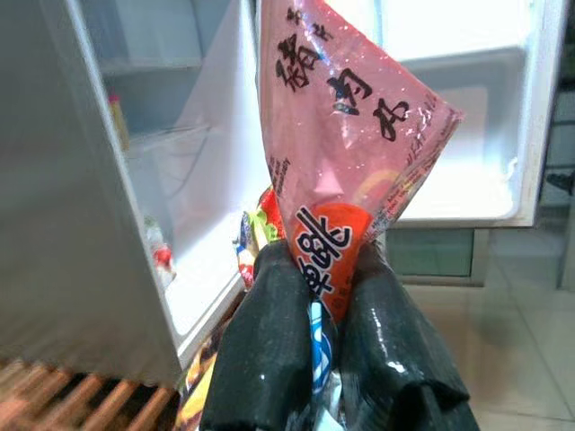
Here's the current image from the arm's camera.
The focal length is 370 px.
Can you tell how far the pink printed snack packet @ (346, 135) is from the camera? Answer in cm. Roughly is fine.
In this image, the depth of the pink printed snack packet @ (346, 135) is roughly 6 cm.
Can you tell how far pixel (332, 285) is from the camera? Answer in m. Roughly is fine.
Looking through the camera, pixel (332, 285) is about 0.07 m away.
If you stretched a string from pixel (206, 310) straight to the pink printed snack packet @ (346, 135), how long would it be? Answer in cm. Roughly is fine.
Straight-line distance, pixel (206, 310) to the pink printed snack packet @ (346, 135): 42 cm.
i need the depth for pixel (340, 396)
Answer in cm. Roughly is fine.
Looking through the camera, pixel (340, 396) is about 7 cm away.
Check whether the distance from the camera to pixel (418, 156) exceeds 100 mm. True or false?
false
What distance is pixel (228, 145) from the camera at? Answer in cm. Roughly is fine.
From the viewpoint of this photo, pixel (228, 145) is 66 cm away.
